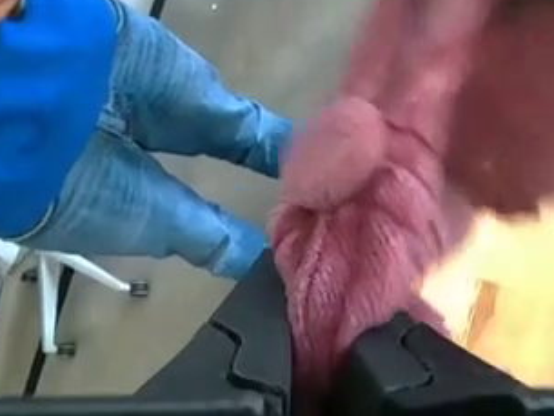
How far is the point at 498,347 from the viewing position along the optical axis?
1.443ft

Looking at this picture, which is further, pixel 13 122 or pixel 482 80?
pixel 13 122

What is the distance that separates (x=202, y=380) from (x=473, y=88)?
0.070 m

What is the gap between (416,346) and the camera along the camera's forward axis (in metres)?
0.070

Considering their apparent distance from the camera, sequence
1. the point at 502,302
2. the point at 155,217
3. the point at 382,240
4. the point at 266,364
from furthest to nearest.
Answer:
the point at 155,217 > the point at 502,302 > the point at 382,240 > the point at 266,364

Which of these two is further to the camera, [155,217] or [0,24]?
[155,217]

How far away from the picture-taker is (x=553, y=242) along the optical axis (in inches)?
17.08

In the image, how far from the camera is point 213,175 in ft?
5.862

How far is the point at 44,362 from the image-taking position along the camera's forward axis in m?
2.140

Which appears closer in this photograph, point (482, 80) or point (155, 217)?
point (482, 80)

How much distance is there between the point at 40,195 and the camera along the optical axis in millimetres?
753

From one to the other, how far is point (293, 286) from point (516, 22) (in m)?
0.062

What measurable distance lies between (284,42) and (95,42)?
113.7 cm

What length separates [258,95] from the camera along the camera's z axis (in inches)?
71.08

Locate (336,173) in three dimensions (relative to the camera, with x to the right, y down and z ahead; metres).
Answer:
(0.009, -0.005, 0.092)

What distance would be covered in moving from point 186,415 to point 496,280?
45.0 cm

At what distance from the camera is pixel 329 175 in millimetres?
92

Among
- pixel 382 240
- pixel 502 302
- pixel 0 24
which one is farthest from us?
pixel 0 24

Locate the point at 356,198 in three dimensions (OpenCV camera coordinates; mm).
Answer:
(12, -2, 93)

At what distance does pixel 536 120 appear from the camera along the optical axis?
4.13 inches

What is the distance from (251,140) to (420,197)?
44.20 inches

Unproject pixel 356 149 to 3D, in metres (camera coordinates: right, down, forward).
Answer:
(0.012, -0.009, 0.092)
